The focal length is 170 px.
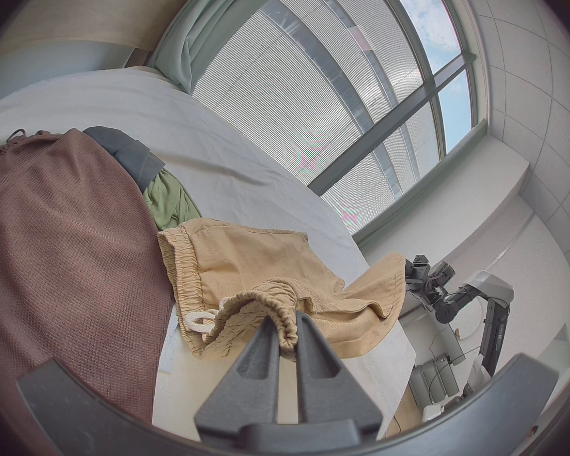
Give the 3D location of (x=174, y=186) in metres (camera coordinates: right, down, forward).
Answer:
(-0.174, -0.065, 0.232)

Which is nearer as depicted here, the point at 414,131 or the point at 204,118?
the point at 204,118

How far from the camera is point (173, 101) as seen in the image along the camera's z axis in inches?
19.61

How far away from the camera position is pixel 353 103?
1106 millimetres

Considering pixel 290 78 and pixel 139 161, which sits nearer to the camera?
pixel 139 161

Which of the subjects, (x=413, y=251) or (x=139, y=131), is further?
(x=413, y=251)

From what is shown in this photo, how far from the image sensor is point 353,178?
1.560m

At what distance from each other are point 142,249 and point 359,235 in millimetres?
2241

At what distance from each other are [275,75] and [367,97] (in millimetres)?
785

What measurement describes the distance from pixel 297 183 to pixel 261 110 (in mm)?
568

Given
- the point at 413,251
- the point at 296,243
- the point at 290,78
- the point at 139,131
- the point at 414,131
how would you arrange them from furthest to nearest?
the point at 413,251
the point at 414,131
the point at 290,78
the point at 296,243
the point at 139,131

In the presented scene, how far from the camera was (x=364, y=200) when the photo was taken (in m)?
1.780

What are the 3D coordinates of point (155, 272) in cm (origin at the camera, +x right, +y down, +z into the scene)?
(-14.9, 5.1, 16.1)

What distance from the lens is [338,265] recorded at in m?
0.690

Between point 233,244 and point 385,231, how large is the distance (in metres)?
2.229

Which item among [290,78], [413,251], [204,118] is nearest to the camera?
[204,118]

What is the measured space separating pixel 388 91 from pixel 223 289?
181.7 centimetres

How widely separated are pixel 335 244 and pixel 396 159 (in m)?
1.359

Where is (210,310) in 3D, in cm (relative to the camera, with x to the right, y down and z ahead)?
(-8.1, 9.1, 16.6)

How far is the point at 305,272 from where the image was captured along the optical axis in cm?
43.4

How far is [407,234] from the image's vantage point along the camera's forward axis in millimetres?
1825

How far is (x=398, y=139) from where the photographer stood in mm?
1346

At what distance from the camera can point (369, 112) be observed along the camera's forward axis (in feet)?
3.897
